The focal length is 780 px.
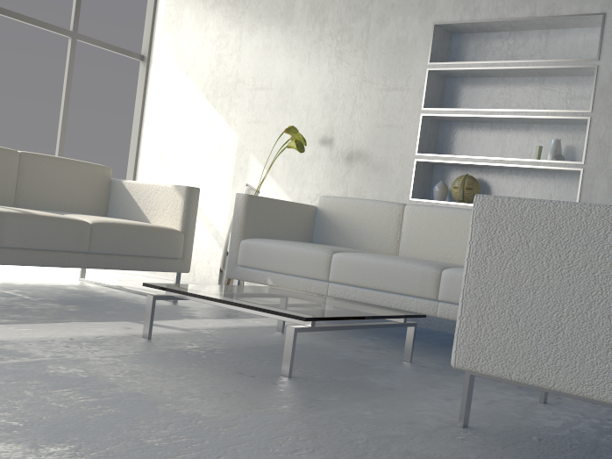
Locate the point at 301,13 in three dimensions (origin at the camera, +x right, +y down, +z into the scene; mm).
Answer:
(-30, -1343, 4901)

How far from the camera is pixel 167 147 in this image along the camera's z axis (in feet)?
18.2

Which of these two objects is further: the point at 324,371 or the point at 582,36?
the point at 582,36

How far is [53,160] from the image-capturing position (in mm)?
3972

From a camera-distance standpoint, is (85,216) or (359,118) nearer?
(85,216)

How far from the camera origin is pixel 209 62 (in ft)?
17.5

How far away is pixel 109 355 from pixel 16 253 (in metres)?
1.08

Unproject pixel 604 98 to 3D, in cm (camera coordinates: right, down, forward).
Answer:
(143, -63, 374)

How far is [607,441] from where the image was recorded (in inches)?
79.9

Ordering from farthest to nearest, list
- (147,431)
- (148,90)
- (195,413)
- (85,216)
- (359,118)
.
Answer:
(148,90)
(359,118)
(85,216)
(195,413)
(147,431)

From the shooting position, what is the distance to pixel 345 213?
430 cm

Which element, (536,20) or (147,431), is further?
(536,20)

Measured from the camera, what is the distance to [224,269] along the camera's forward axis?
14.6 feet

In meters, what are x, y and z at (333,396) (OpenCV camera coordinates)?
(0.08, 0.47, 2.16)

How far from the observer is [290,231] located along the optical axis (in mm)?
4261

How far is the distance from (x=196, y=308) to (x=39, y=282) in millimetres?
903

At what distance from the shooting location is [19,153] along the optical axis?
3.84 metres

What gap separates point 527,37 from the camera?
4.23 metres

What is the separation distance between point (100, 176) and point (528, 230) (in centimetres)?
289

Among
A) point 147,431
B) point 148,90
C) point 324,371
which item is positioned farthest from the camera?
point 148,90

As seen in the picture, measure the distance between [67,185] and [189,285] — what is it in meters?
1.48

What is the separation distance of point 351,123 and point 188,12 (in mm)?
1659

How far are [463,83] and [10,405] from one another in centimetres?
339
